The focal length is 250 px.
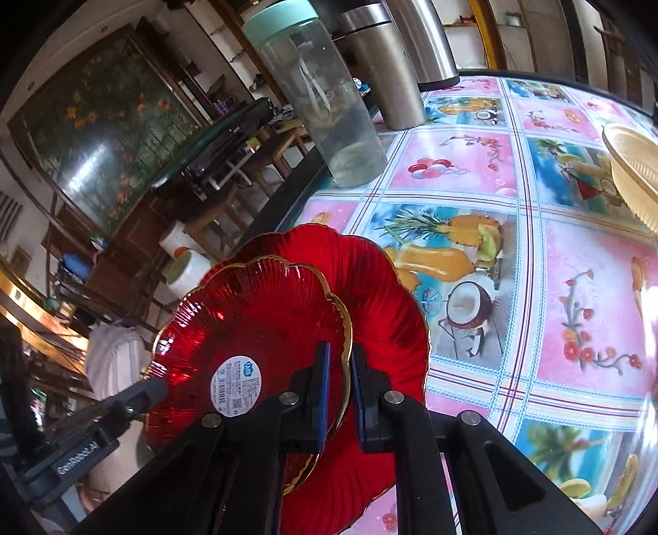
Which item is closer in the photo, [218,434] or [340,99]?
[218,434]

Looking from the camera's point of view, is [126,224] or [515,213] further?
[126,224]

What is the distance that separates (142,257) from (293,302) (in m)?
2.706

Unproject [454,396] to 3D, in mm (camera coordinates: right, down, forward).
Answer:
(65, 62, 118)

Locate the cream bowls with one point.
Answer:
[633,165]

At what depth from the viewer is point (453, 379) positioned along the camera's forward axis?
12.3cm

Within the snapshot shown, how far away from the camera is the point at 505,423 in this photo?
96mm

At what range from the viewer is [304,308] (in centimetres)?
16.3

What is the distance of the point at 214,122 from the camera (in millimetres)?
2477

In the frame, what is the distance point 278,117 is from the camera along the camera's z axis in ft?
5.095

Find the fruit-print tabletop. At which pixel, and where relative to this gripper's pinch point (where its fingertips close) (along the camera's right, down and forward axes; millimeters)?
(535,247), offset (140, -62, 8)

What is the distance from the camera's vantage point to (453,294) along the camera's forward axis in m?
0.150

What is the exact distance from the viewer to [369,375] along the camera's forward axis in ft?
0.304

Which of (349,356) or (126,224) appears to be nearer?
(349,356)

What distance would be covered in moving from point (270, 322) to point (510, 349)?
16.0cm

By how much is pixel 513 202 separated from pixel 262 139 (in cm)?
252.9

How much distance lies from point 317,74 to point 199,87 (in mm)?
3456

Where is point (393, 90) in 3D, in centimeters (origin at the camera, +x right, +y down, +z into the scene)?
(7.4, -24.5, 24.7)

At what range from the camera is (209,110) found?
2375mm

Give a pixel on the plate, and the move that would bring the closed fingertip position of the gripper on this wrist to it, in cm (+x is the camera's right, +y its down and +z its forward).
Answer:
(383,296), offset (2.4, -2.9, 0.2)
